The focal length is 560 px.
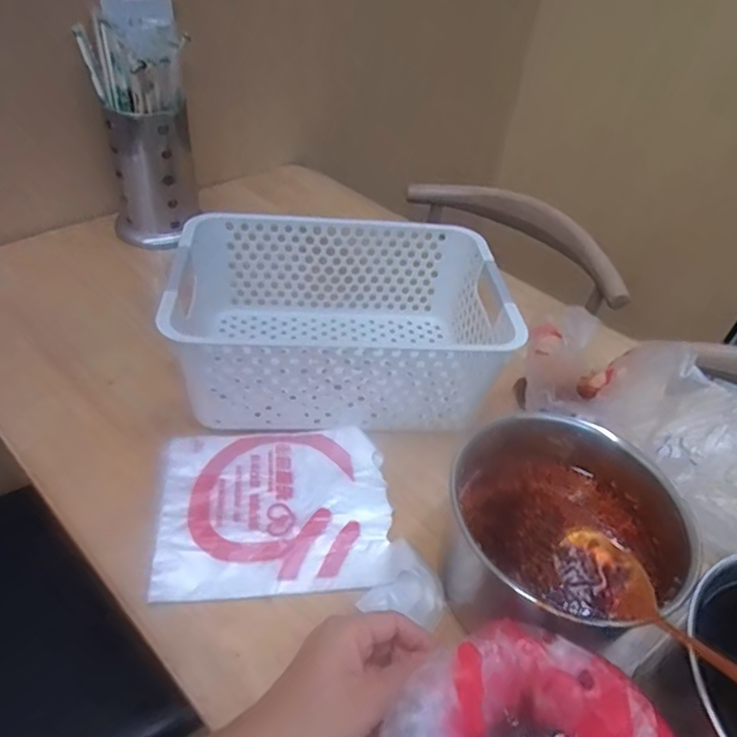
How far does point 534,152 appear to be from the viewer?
1319 millimetres

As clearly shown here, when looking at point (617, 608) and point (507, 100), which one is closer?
point (617, 608)

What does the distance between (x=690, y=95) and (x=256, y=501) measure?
1.273 m

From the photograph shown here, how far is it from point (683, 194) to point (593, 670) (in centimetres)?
124.9

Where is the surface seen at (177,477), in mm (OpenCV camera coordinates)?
(-158, 90, 463)

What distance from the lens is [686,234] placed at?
1.285 meters

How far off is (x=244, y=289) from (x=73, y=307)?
279 millimetres

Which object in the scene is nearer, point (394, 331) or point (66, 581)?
point (394, 331)

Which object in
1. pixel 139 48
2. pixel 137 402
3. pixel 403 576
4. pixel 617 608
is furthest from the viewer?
pixel 139 48

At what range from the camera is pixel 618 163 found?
51.15 inches

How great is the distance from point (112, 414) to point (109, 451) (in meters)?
0.036

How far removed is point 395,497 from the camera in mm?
474

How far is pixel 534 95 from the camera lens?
1264 mm

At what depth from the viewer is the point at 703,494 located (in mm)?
447

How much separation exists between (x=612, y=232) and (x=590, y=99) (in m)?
0.305

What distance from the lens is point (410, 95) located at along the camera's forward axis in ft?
3.849

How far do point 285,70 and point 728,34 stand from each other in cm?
89.1

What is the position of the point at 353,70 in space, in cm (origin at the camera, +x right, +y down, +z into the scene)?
(-2.9, -56.2, 105.8)

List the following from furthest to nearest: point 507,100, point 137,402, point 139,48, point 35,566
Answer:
point 507,100
point 35,566
point 139,48
point 137,402

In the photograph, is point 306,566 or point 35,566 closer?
point 306,566

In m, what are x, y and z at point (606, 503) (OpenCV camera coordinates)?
(0.181, 0.102, 0.426)

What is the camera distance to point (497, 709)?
0.310m

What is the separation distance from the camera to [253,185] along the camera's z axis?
2.928ft
